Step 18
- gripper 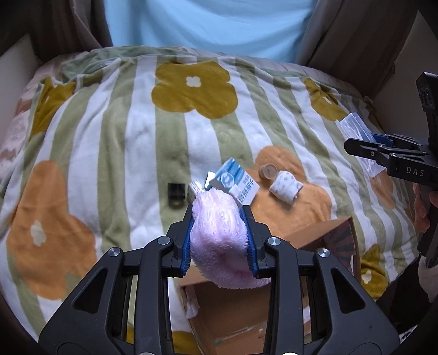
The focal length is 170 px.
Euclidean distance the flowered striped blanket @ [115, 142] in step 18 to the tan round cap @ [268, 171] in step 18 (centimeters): 34.1
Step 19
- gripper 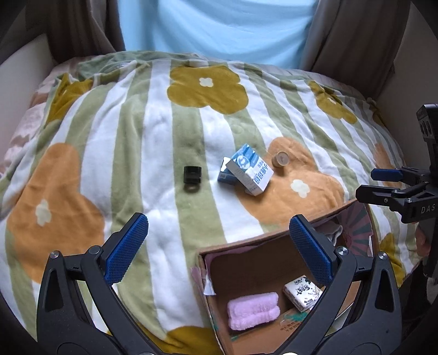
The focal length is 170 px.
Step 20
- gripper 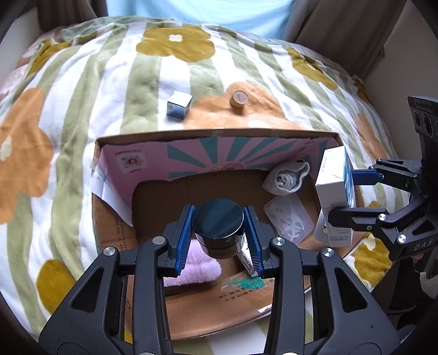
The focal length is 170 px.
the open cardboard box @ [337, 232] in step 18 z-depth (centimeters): 27.7
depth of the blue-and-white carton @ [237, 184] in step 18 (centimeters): 31.7
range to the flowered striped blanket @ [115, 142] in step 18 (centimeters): 30.1
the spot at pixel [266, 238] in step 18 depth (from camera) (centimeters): 8.4
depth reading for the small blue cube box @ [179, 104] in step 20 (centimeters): 29.0
